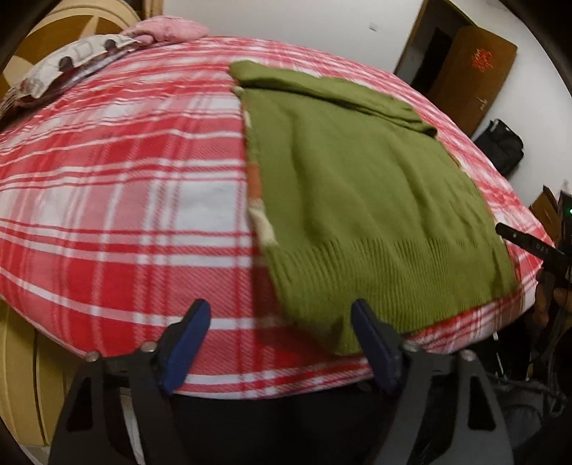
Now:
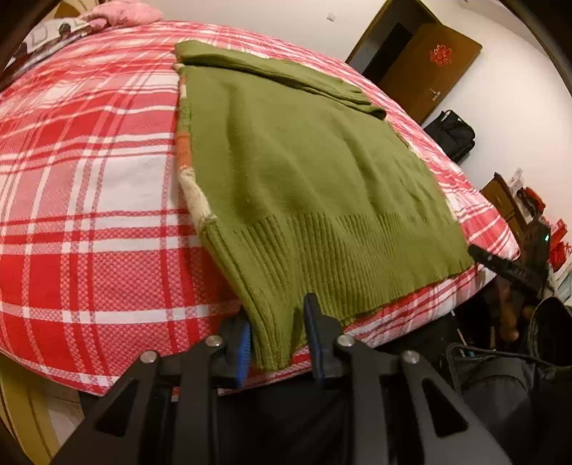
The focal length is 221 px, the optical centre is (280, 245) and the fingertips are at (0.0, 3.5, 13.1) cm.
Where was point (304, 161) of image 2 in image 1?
[362, 188]
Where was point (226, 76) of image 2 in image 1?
[285, 100]
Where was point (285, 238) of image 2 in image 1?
[345, 261]
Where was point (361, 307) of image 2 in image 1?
[406, 327]
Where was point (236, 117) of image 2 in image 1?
[300, 146]
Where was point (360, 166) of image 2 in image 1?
[413, 191]
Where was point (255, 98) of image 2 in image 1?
[314, 124]
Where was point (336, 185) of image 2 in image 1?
[391, 211]
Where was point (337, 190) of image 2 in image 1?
[392, 216]
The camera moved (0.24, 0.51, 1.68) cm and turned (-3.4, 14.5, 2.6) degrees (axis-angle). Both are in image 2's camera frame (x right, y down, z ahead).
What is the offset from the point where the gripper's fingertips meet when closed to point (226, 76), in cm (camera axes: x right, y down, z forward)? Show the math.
Same point in image 1: (285, 100)
Lens distortion: too large to triangulate
Estimated depth ~ 19.4 cm
Right of the camera ~ -6.3 cm
Down from the camera ~ -19.5 cm
Offset = (right, down, depth) - fingertips = (-6.3, -19.5, 19.4) - (0.0, 3.5, 13.1) = (-6.3, -23.0, 6.3) cm
Between the fingers? no
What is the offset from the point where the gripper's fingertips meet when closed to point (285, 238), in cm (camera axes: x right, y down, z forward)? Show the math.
Same point in image 1: (345, 261)
Lens distortion: small
Corrected for the turn = (345, 261) rotated by (3.4, -14.5, -2.6) degrees = (288, 246)
Shift in y = 246 - 238 = 8 px, too small to triangulate
Estimated depth ~ 11.9 cm
Right of the camera = (x - centre x) * depth / focal length = (285 - 280) * 11.9 / 221 = 0.3 cm
Down from the camera = (y - centre y) * depth / focal length = (238 - 245) * 11.9 / 221 = -0.4 cm
Offset = (right, down, depth) - fingertips = (0.3, -0.4, 11.9) - (0.0, 3.5, 13.1) = (0.3, -3.9, -1.2) cm
Between the fingers? no
